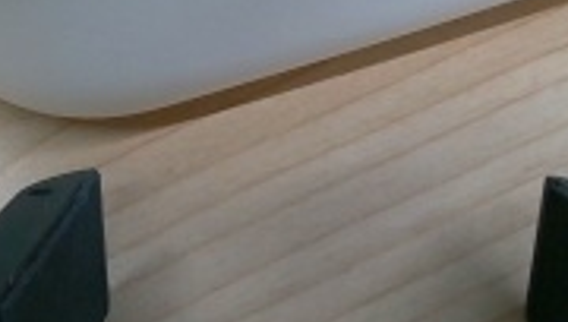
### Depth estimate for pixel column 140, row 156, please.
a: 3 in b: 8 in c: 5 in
c

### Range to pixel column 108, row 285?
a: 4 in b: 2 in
a

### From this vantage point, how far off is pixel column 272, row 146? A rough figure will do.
5 in

